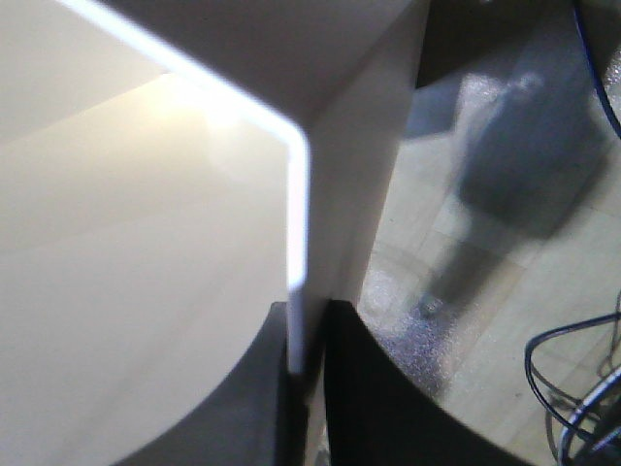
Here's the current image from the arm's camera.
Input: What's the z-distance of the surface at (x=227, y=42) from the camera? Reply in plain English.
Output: From where the picture was taken, the surface at (x=227, y=42) is about 98 mm away.
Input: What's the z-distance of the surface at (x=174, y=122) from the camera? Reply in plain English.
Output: From where the picture was taken, the surface at (x=174, y=122) is about 480 mm away.
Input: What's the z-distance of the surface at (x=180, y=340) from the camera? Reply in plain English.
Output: From where the picture was taken, the surface at (x=180, y=340) is about 240 mm away.
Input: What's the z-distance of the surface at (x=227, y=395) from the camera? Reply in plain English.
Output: From where the picture was taken, the surface at (x=227, y=395) is about 78 mm away.
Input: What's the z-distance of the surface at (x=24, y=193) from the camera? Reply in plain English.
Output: From where the picture was taken, the surface at (x=24, y=193) is about 313 mm away.
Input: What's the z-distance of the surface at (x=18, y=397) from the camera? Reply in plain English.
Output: From where the picture was taken, the surface at (x=18, y=397) is about 195 mm away.
